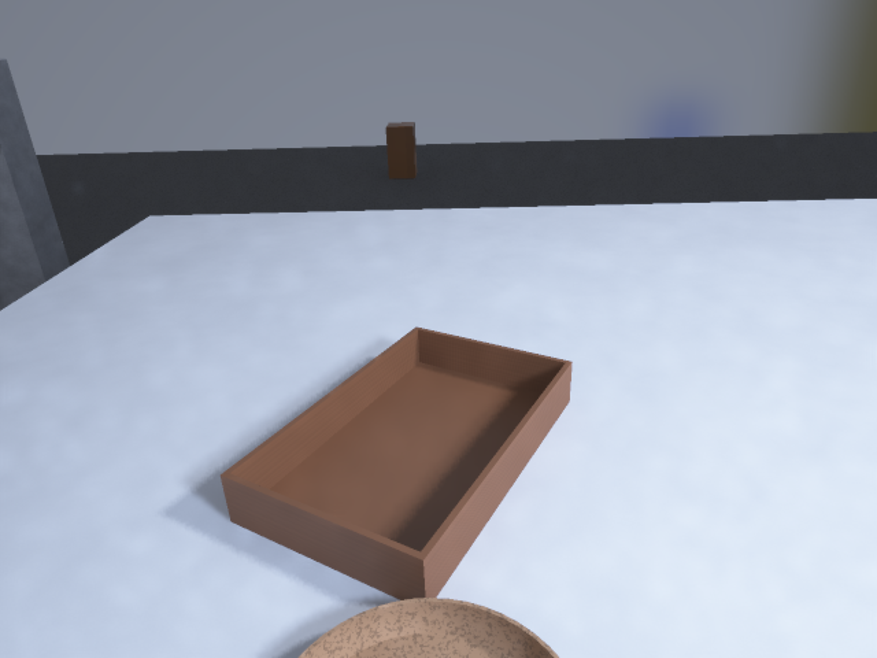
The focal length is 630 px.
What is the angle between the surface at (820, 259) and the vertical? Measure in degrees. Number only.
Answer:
90
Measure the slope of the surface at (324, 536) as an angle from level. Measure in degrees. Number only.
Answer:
90
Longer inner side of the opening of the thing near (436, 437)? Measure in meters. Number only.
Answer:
0.162
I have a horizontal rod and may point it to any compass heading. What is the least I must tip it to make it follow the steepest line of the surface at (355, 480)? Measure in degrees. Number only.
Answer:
0
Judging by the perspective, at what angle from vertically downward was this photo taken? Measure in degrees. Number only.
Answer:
64
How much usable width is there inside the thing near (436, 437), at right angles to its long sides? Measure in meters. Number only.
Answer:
0.100
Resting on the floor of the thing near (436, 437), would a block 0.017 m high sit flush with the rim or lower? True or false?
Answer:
true
